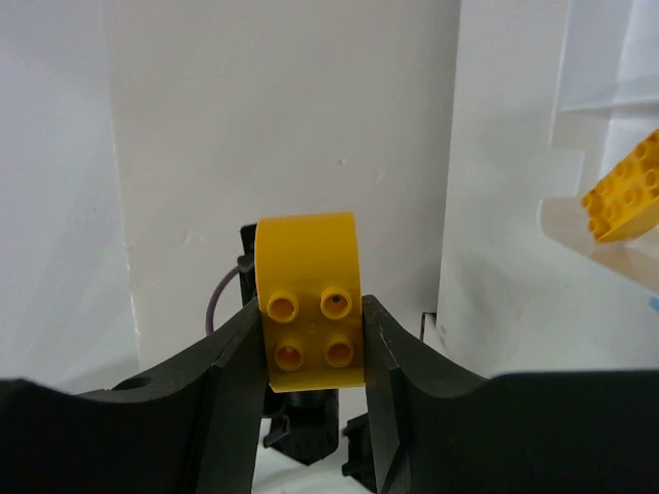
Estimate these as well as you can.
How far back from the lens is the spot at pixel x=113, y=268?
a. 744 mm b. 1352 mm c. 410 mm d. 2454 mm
a
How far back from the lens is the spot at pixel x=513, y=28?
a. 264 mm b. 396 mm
b
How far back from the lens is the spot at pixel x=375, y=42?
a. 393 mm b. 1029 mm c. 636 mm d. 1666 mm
c
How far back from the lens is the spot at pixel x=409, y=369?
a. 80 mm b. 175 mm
a
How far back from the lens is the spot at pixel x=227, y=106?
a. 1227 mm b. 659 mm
b
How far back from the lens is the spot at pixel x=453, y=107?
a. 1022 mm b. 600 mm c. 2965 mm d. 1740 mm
b
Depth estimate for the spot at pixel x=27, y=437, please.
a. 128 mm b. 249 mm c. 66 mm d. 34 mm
d
